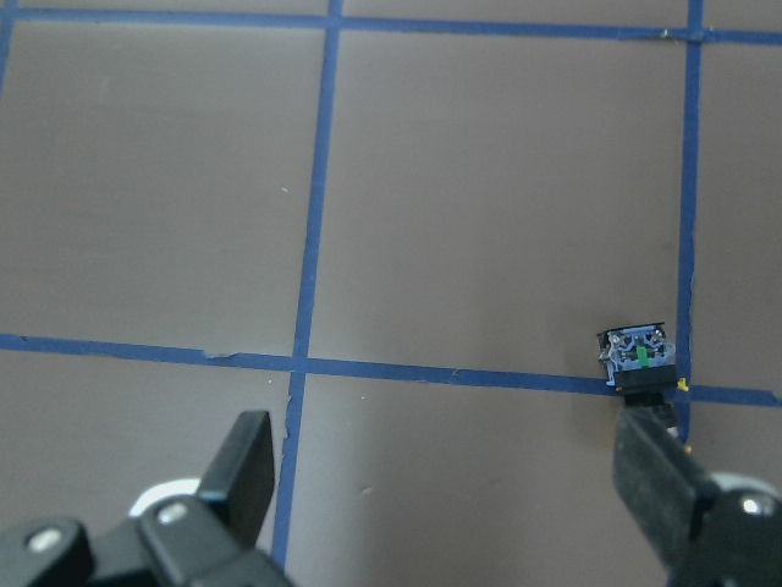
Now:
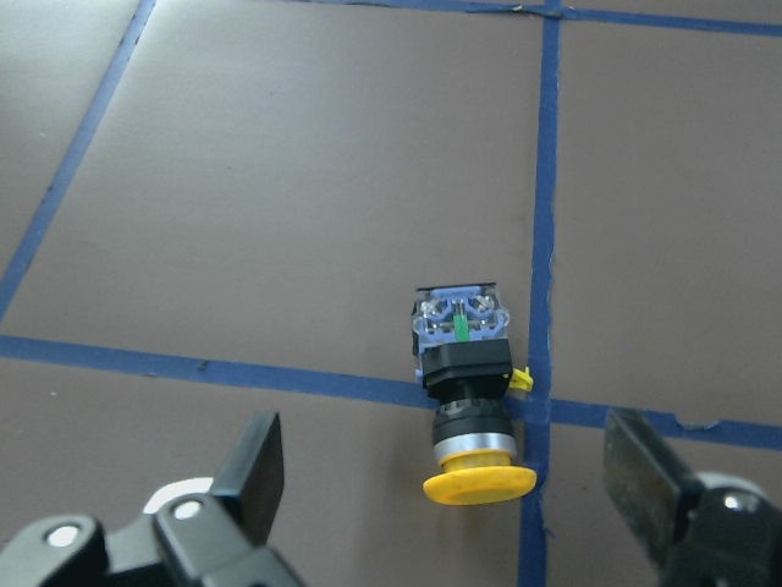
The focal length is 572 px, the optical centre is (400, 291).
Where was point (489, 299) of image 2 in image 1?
[658, 332]
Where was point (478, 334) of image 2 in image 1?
[654, 361]
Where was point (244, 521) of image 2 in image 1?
on the gripper
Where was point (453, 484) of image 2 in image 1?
hidden
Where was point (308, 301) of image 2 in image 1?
[519, 323]
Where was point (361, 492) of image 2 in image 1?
[572, 451]
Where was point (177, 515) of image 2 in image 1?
on the gripper
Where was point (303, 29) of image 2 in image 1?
[475, 66]
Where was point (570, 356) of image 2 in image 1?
[704, 355]
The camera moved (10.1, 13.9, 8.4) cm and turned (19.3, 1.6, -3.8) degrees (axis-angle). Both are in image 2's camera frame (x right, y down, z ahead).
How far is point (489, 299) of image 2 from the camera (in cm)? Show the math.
Same point in image 1: (658, 332)
Lens distortion: small
Corrected for the turn = (658, 332) rotated by (-19.3, -1.6, 3.8) degrees = (651, 555)
Disparity in y = 555 − 299 = 256 px
Pixels from centre = 555 − 291 = 264 px
Depth = (focal length × move down − pixels from centre × move ahead) ÷ disparity = (572 × 13.9 − 264 × 8.4) ÷ 256 = (7950.8 − 2217.6) ÷ 256 = 5733.2 ÷ 256 = 22.4 cm
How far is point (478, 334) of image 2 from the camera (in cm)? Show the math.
Same point in image 1: (654, 361)
Lens distortion: small
Corrected for the turn = (654, 361) rotated by (-19.3, -1.6, 3.8) degrees = (650, 590)
Disparity in y = 590 − 334 = 256 px
Pixels from centre = 590 − 291 = 299 px
Depth = (focal length × move down − pixels from centre × move ahead) ÷ disparity = (572 × 13.9 − 299 × 8.4) ÷ 256 = (7950.8 − 2511.6) ÷ 256 = 5439.2 ÷ 256 = 21.2 cm
